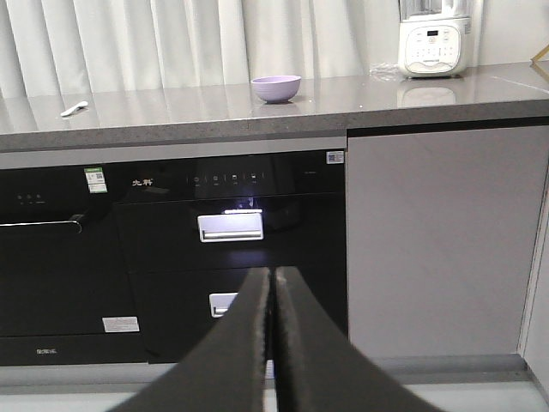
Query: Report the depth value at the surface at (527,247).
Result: 105.6 centimetres.
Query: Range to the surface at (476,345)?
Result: 118.9 centimetres.
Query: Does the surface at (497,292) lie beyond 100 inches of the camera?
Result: No.
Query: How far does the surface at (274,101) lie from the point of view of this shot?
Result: 109.6 centimetres.
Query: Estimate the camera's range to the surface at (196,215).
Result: 107.4 centimetres.
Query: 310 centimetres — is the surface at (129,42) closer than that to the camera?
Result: Yes.
